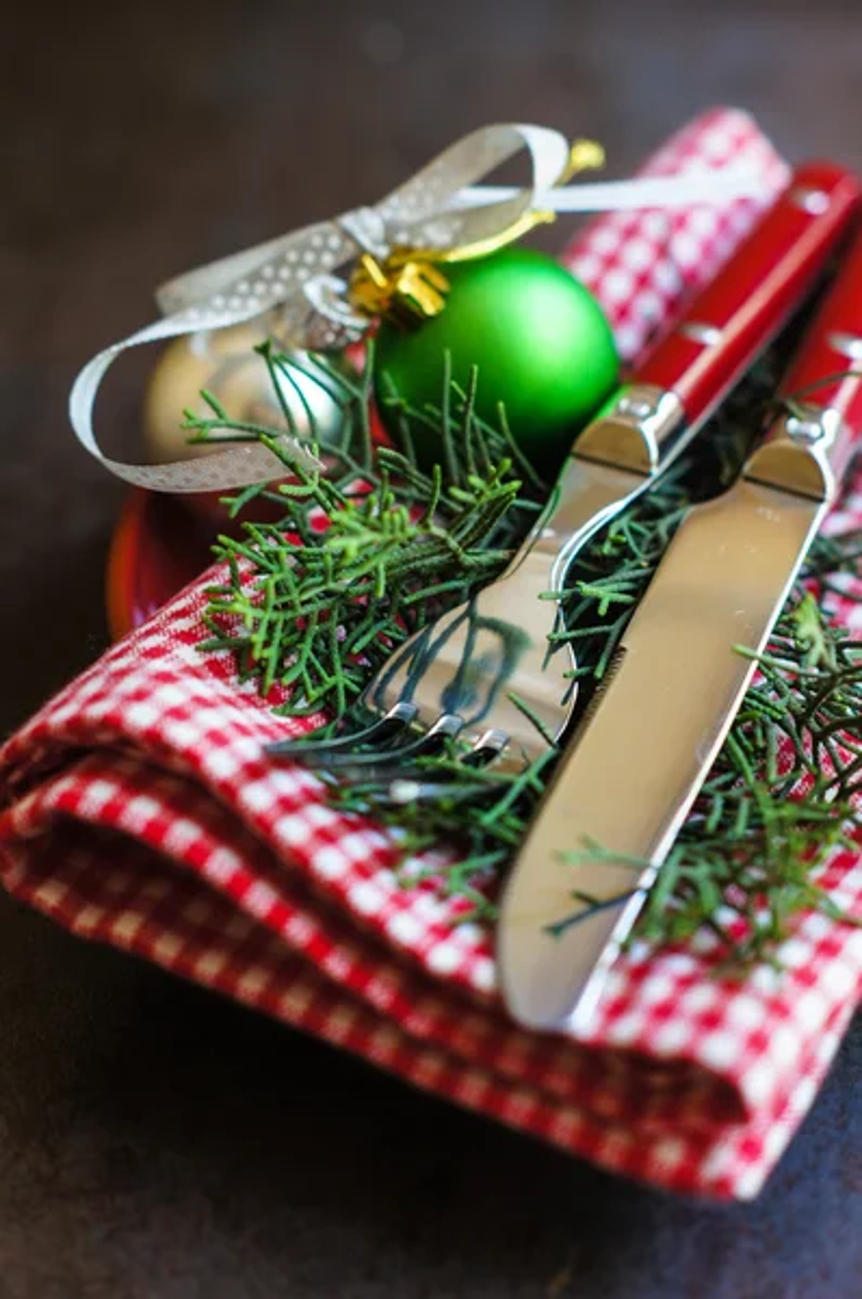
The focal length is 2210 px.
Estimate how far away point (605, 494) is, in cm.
47.2
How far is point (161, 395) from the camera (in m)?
0.519
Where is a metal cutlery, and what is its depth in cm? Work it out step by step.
Position in the image: (590, 490)
Opposite edges: (395, 771), (845, 174)
Apparent size = sqrt((845 - 395)^2 + (771 - 174)^2) = 748 px
Actual size ≈ 15.8 cm
Distance from the camera = focal length * actual size / apparent size = 2210 * 15.8 / 748 = 46.7 cm
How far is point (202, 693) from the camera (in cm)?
42.2
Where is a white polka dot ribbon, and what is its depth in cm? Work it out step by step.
Position in the image: (369, 230)
Opposite edges: (76, 418), (759, 172)
Apparent size = sqrt((759 - 76)^2 + (418 - 172)^2) = 726 px
Actual size ≈ 17.3 cm
Distance from the camera = focal length * actual size / apparent size = 2210 * 17.3 / 726 = 52.7 cm
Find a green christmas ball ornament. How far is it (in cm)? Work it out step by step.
Position in the image: (507, 353)
Opposite edges: (375, 366), (614, 343)
Apparent size = sqrt((614 - 375)^2 + (366 - 343)^2) = 240 px
Actual size ≈ 5.4 cm
Distance from the camera = focal length * actual size / apparent size = 2210 * 5.4 / 240 = 49.7 cm
